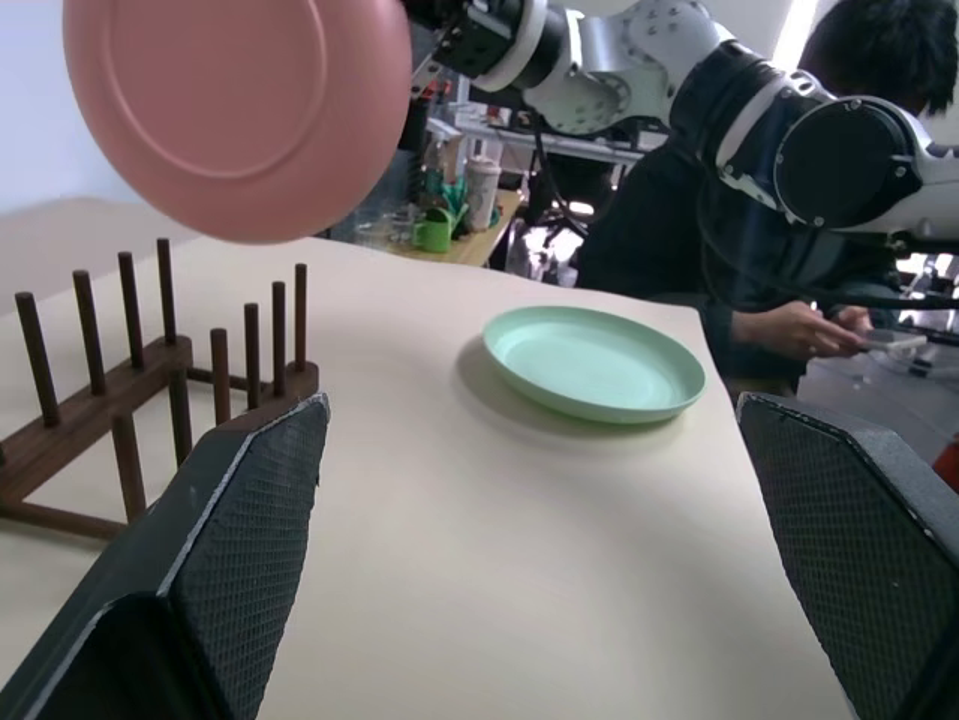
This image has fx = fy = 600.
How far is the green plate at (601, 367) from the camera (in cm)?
48.8
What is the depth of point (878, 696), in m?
0.068
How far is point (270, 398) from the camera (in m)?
0.382
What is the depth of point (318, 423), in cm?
9.9
